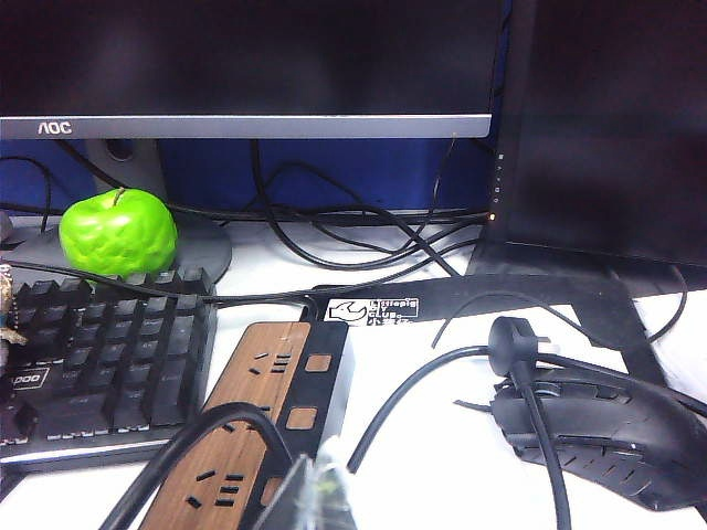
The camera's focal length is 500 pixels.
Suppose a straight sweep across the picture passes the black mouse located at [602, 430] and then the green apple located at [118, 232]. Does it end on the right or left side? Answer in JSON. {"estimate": "left"}
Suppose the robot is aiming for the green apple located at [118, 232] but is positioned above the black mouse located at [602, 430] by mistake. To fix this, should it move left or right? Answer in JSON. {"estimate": "left"}
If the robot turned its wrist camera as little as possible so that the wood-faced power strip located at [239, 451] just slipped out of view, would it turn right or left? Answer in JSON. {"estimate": "right"}
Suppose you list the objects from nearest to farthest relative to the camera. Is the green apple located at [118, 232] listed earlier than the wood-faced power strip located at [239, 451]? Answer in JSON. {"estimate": "no"}
